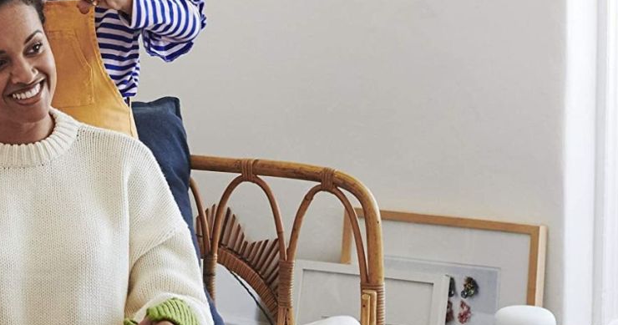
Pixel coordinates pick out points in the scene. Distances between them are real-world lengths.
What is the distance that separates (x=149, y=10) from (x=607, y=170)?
4.00 ft

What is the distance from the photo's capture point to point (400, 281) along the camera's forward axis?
2584 mm

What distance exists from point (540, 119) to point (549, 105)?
0.12 ft

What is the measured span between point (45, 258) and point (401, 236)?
124 cm

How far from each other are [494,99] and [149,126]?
830 mm

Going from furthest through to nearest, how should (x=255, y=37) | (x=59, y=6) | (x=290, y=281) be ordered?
1. (x=255, y=37)
2. (x=290, y=281)
3. (x=59, y=6)

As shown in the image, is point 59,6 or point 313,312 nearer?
point 59,6

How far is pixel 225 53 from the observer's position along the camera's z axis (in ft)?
9.20

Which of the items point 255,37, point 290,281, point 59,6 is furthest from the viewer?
point 255,37

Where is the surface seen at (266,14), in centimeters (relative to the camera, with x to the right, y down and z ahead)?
(-11, -37, 275)

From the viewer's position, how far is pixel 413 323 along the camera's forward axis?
2.56 m

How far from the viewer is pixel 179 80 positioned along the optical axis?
2871 millimetres

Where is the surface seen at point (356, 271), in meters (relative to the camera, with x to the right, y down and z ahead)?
(0.11, 0.26, 2.65)

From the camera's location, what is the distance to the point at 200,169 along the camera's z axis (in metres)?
2.29

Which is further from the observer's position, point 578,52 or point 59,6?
point 578,52

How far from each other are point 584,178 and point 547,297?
0.93 ft

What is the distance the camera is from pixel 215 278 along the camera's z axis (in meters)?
2.36

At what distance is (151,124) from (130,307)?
62cm

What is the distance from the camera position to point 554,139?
2.44 metres

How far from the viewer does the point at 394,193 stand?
263 centimetres

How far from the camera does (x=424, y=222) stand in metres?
2.57

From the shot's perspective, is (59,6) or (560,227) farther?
(560,227)

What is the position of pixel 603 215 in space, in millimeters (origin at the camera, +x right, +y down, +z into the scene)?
(677, 123, 2549)
